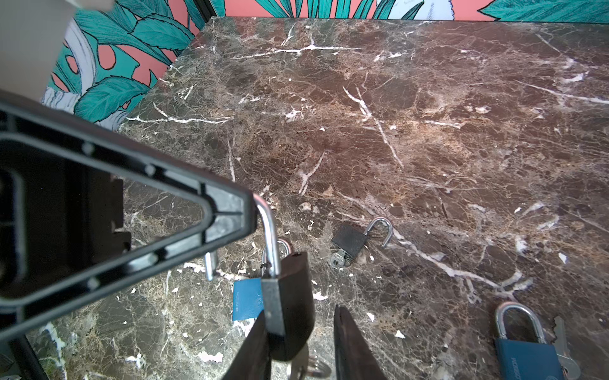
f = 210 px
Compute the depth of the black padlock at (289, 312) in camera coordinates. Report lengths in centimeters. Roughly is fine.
approx. 7 centimeters
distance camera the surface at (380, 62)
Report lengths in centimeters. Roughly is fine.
approx. 36 centimeters
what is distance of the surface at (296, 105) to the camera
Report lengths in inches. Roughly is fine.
approx. 14 inches
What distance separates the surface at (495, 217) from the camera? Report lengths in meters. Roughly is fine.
approx. 0.22 meters
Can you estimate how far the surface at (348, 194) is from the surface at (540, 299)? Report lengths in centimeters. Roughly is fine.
approx. 20 centimeters
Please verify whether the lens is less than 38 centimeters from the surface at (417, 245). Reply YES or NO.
YES
